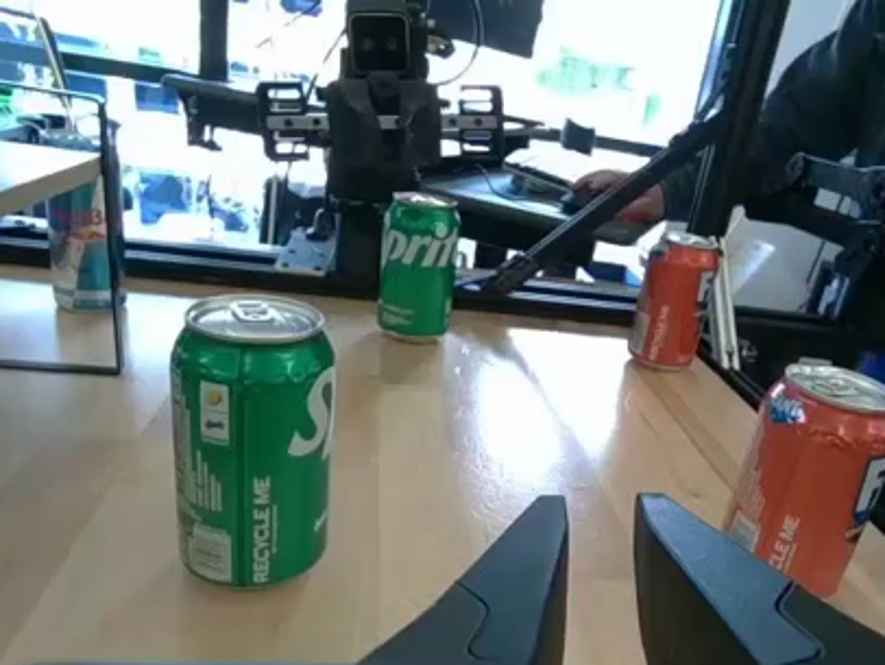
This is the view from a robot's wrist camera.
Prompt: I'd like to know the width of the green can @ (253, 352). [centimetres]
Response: About 6.1 cm

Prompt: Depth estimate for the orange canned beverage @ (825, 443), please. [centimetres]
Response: About 31.9 cm

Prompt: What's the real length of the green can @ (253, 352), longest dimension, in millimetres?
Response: About 125 mm

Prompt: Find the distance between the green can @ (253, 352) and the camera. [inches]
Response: About 10.5 in

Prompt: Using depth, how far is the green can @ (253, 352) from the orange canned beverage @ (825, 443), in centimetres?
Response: About 24.7 cm

